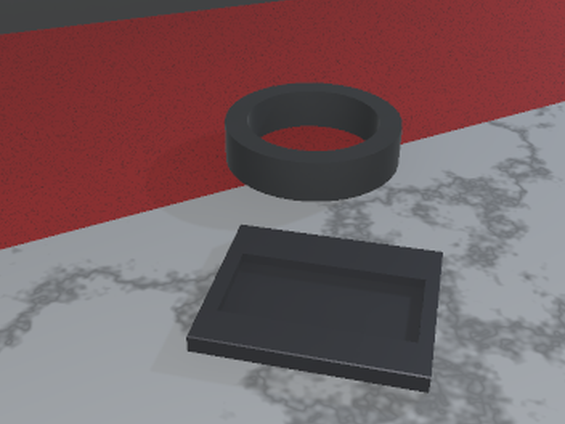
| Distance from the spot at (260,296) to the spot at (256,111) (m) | 0.153 metres |
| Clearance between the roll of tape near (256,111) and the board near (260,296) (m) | 0.040 metres |
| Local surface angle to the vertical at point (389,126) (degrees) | 90° |
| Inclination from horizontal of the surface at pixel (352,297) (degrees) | 0° |
